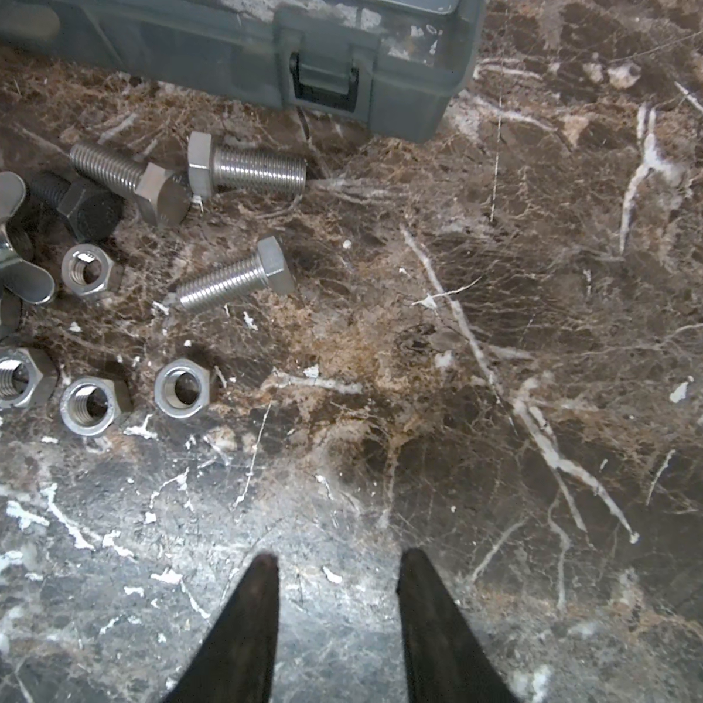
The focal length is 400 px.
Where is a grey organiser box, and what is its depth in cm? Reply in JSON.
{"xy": [373, 62], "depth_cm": 14.4}
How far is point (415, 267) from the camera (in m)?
0.188
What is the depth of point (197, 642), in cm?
17.6
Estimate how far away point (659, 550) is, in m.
0.183
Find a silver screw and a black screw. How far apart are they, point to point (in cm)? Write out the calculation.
Silver screw: at (260, 272), depth ≈ 16.9 cm
Black screw: at (88, 208), depth ≈ 16.8 cm
Gap across the image ≈ 7.7 cm
Depth gap = 16.9 − 16.8 = 0.1 cm
Straight-line distance = √(gap across the image² + depth gap²) = √(7.7² + 0.1²) = 7.7 cm
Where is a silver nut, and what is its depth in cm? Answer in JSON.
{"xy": [18, 374], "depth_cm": 18.0}
